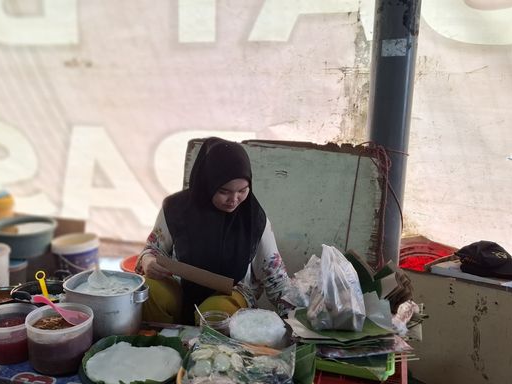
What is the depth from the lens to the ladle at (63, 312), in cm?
185.5
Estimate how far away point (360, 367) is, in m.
1.752
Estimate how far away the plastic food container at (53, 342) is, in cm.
174.6
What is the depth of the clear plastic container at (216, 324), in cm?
199.4
